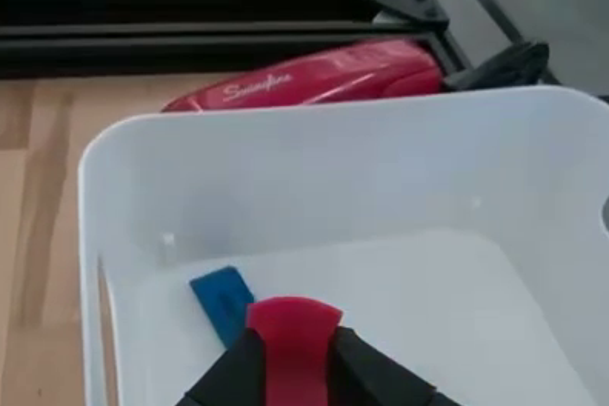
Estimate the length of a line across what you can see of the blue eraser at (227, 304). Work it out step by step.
Physical span: about 2.1 cm
Opposite edges: (207, 316), (250, 292)
Apparent span = sqrt((250 - 207)^2 + (316 - 292)^2) = 49 px
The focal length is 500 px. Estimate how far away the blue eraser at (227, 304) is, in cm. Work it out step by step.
Depth = focal length * physical span / apparent span = 500 * 2.1 / 49 = 21.4 cm
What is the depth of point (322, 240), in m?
0.238
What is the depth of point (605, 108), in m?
0.185
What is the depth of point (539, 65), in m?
0.301
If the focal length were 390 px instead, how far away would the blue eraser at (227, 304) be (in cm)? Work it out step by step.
Depth = focal length * physical span / apparent span = 390 * 2.1 / 49 = 16.7 cm
